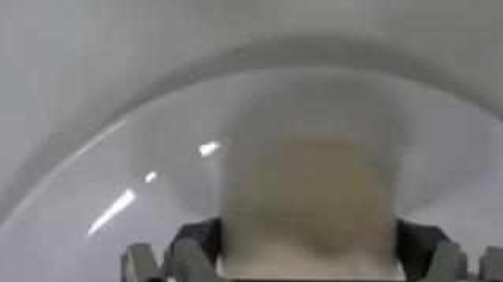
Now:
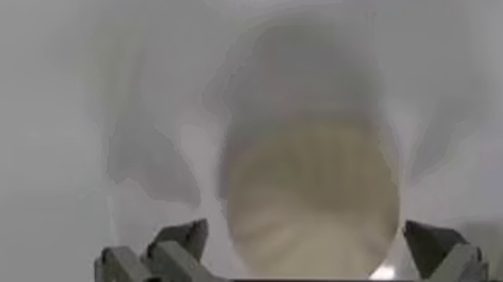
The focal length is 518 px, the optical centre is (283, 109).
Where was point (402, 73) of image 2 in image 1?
out of view
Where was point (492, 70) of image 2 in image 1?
out of view
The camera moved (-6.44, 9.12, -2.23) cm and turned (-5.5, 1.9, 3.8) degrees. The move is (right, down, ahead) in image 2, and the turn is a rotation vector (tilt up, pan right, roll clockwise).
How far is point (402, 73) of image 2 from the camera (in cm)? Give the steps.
In image 1: out of view, so can't triangulate
Depth ≈ 26.5 cm
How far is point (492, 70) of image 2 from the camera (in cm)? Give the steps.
In image 1: out of view, so can't triangulate
Depth ≈ 26.8 cm
